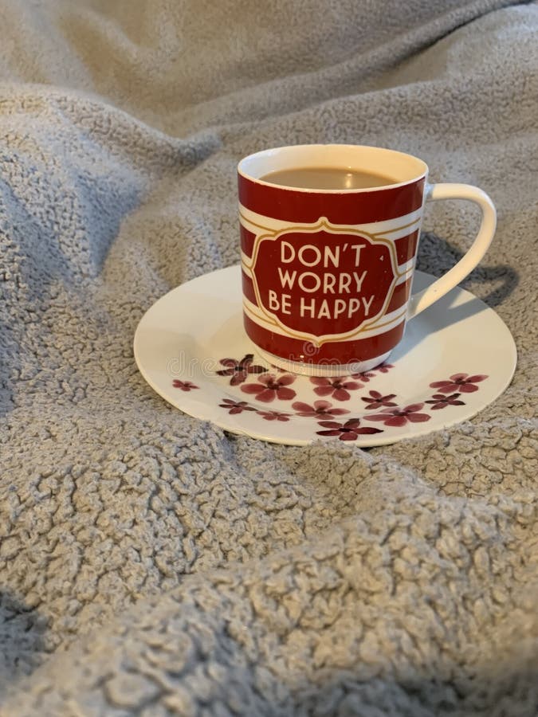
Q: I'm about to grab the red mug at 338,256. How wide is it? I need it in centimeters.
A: 9.6 cm.
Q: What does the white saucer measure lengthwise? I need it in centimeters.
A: 16.3 cm.
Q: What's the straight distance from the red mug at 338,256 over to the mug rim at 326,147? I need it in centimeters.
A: 7.6 cm.
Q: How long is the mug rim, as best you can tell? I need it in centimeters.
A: 8.4 cm.
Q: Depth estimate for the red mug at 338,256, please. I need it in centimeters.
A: 37.1 cm.
